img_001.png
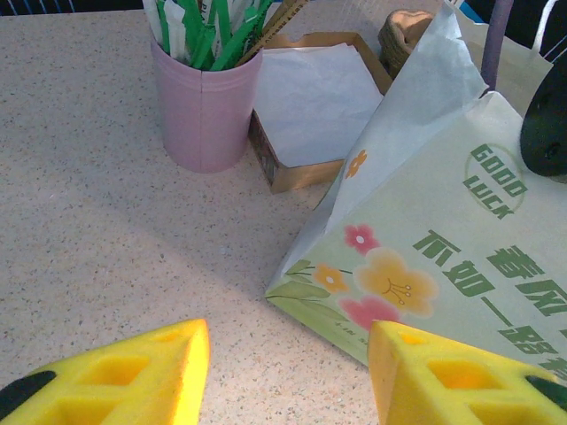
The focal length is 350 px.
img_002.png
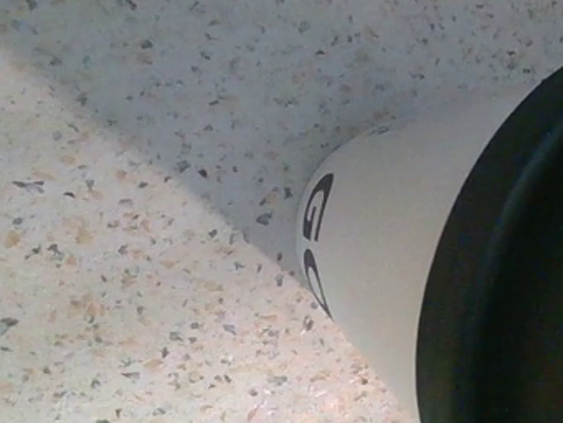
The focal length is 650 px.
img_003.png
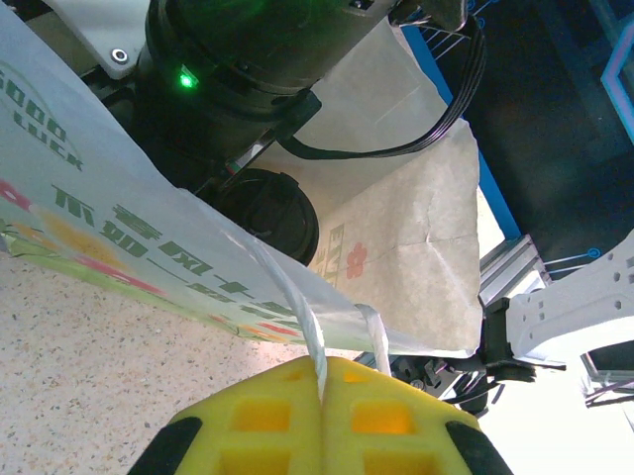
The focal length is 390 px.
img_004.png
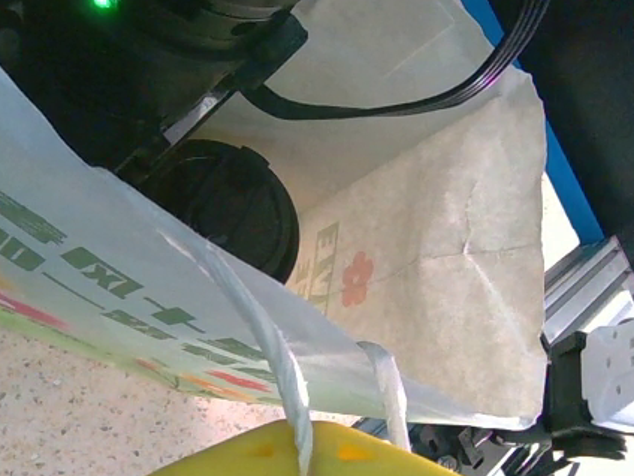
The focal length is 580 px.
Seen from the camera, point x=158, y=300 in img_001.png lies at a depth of 34.4 centimetres.
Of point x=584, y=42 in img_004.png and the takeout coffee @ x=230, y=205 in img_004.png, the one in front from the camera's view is the takeout coffee @ x=230, y=205 in img_004.png.
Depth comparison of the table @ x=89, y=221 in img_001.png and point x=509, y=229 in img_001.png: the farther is the table @ x=89, y=221 in img_001.png.
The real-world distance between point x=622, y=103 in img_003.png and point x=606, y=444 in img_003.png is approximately 57.0 centimetres.
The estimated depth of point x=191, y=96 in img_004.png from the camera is 15.4 centimetres.
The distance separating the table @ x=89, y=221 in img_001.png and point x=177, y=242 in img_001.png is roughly 9.5 centimetres.
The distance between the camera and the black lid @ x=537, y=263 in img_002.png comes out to 7.9 centimetres.
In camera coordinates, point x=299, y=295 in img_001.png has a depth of 30.4 centimetres.
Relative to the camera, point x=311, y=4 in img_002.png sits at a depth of 18.2 centimetres.
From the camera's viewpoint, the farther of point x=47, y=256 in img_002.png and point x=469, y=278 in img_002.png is point x=47, y=256 in img_002.png.
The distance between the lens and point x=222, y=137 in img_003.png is 14.2 centimetres.
